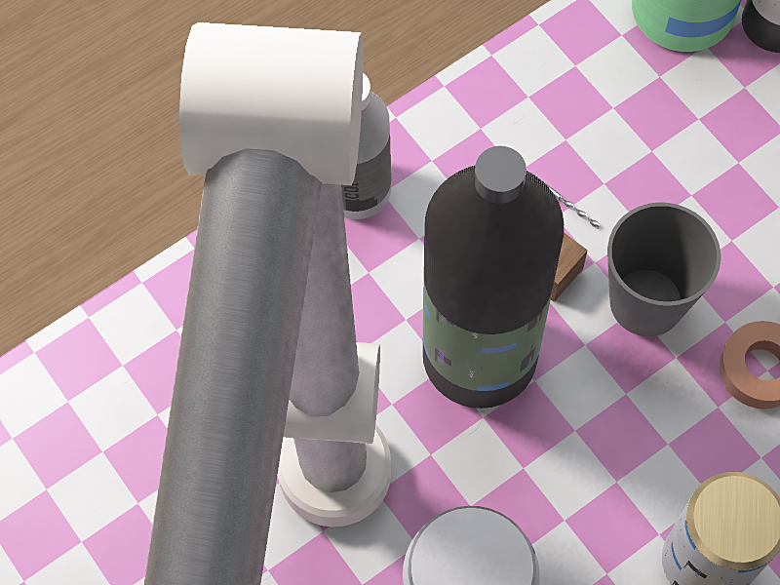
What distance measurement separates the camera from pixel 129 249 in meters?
2.101

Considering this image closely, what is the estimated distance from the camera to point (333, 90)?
0.642m

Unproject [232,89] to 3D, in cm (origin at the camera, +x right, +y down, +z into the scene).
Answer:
(-6.3, -8.1, 64.4)

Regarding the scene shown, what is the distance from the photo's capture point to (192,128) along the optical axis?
2.129 feet

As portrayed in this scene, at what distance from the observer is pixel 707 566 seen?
1.065 m

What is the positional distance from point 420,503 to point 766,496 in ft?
0.850

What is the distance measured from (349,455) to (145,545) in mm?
190

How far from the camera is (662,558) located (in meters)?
1.163

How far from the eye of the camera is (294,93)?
643 millimetres

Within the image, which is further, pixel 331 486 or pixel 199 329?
pixel 331 486

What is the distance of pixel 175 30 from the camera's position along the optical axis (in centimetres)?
222.7

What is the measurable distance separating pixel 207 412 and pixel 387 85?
1.573m

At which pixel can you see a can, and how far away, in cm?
(723, 532), 105.3 cm

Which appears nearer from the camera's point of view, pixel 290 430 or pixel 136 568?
pixel 290 430

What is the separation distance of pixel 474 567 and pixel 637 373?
26.5cm

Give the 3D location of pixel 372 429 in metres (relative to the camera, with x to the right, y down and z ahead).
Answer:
(-0.011, 0.086, 1.012)

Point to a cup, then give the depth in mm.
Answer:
(659, 266), 1245 mm

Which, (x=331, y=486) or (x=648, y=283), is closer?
(x=331, y=486)

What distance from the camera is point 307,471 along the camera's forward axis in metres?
1.131
